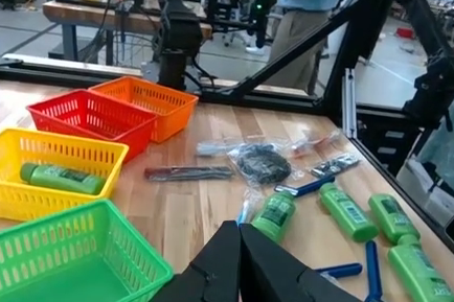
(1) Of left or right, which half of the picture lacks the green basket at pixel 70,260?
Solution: right
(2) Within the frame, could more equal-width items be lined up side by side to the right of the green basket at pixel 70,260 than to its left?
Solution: yes
